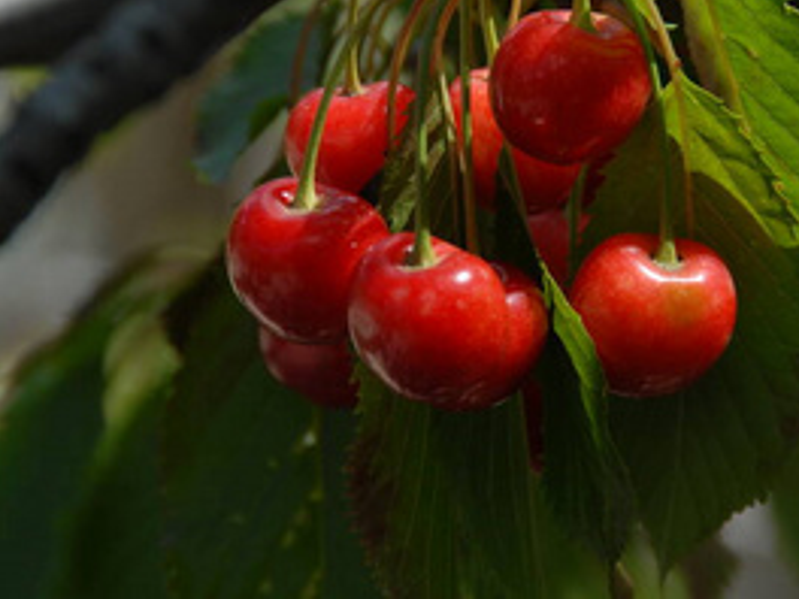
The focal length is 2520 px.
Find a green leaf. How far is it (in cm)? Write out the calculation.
Location: (767, 337)
Edge pixels: (700, 89), (718, 524)
Size in the image = √((718 - 700)² + (524 - 89)²) = 435 px
Actual size ≈ 5.0 cm
Distance from the camera = focal length × actual size / size in the image = 2520 × 5.0 / 435 = 29.0 cm
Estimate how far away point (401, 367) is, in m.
0.278
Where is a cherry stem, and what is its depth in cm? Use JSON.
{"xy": [652, 58], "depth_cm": 28.7}
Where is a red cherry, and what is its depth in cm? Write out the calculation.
Location: (446, 325)
Edge pixels: (352, 288), (537, 358)
Size in the image = √((537 - 352)² + (358 - 288)²) = 198 px
Actual size ≈ 2.2 cm
Distance from the camera = focal length × actual size / size in the image = 2520 × 2.2 / 198 = 28.0 cm
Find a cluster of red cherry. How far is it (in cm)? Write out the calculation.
Location: (458, 288)
Edge pixels: (234, 282), (712, 252)
Size in the image = √((712 - 234)² + (282 - 252)²) = 479 px
Actual size ≈ 5.4 cm
Distance from the camera = focal length × actual size / size in the image = 2520 × 5.4 / 479 = 28.4 cm
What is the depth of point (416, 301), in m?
0.275
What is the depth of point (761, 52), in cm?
29.6
